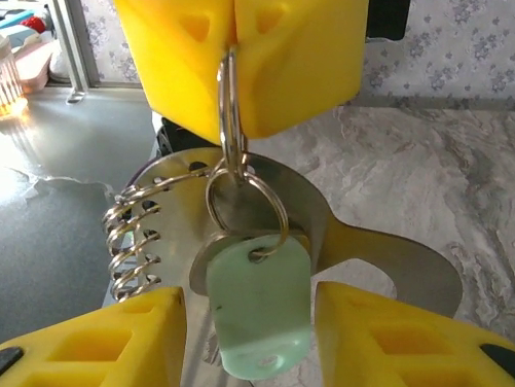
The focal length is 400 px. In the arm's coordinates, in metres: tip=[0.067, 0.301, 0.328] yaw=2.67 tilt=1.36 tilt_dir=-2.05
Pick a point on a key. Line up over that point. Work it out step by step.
Key: pixel (260, 316)
Where the gripper would land: (250, 303)
Gap right in the picture ≈ 0.003 m
Gap up in the picture ≈ 0.000 m
Picture right, in the arm's axes = (cos(yaw), sin(yaw)) = (cos(2.67), sin(2.67)) = (-0.891, 0.454)
Picture up, in the arm's axes = (-sin(yaw), cos(yaw)) = (-0.454, -0.891)
Move = gap right * picture right + gap up * picture up = 0.003 * (-0.891, 0.454) + 0.000 * (-0.454, -0.891) = (-0.003, 0.001) m
New position = tip + move = (0.067, 0.301) + (-0.003, 0.001) = (0.064, 0.302) m
Length of the move = sqrt((-0.003)^2 + 0.001^2) = 0.003 m
Lined up to begin with (within 0.02 m)? 0.003 < 0.02, so yes
